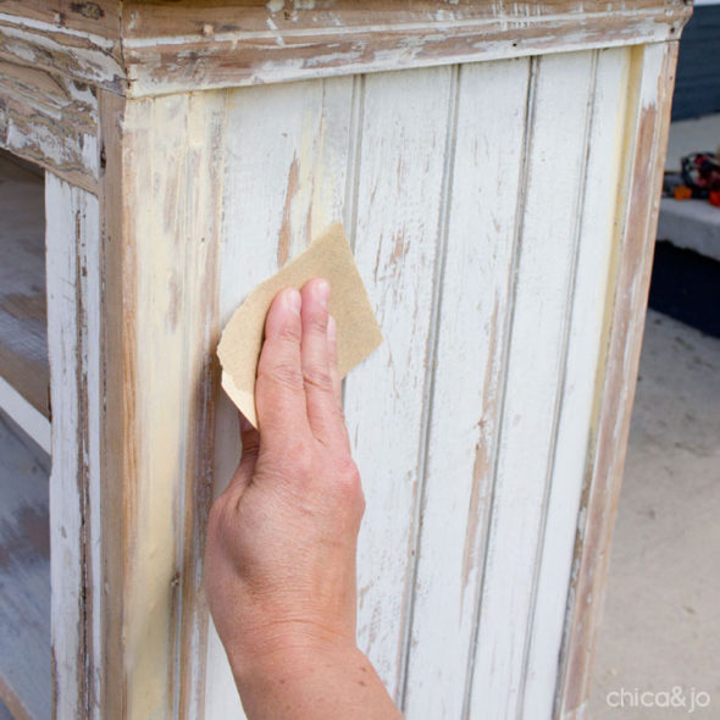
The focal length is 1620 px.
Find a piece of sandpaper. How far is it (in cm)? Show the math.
Position in the image: (295, 276)
Edges: (222, 378), (356, 271)
Size in the image = √((356 - 222)² + (378 - 271)²) = 171 px
True size ≈ 7.8 cm
Distance from the camera = focal length × true size / size in the image = 1620 × 7.8 / 171 = 73.9 cm
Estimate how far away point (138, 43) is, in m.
0.612
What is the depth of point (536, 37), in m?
0.774
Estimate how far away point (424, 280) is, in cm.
79.4
